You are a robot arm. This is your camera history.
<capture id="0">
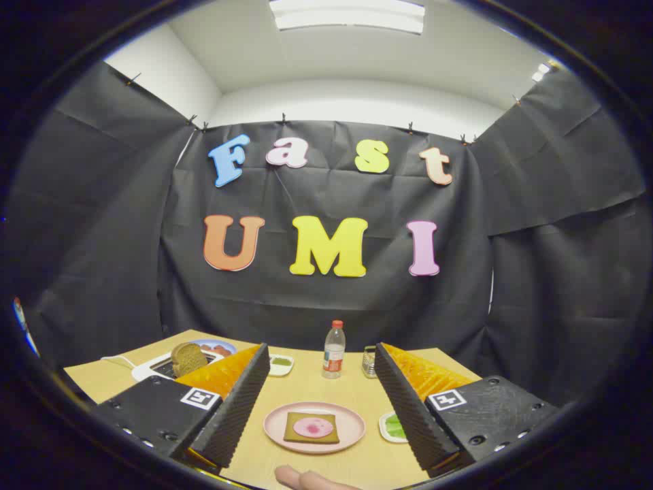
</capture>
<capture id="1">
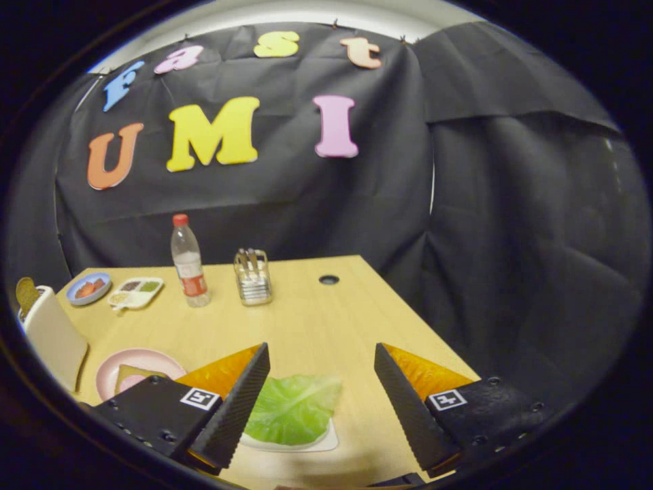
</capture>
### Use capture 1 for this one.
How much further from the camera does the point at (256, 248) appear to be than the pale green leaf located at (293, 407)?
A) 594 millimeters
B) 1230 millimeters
A

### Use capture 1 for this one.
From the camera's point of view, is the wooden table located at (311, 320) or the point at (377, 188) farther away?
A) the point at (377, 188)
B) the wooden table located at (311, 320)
A

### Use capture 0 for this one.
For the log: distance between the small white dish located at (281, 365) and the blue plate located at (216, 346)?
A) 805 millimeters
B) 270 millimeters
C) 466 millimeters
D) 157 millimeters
B

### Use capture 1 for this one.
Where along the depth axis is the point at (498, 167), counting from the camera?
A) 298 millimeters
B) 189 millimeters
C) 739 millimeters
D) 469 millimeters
D

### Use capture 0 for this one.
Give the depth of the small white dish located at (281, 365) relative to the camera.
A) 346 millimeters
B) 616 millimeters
B

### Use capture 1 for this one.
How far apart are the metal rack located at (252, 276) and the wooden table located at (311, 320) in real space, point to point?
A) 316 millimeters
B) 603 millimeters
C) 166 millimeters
C

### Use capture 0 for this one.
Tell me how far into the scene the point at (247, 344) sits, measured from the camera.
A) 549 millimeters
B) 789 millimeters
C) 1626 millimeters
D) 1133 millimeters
B

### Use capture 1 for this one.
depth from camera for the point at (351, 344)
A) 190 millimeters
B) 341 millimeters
B

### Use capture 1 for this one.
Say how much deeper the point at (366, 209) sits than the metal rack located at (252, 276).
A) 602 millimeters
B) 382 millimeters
B

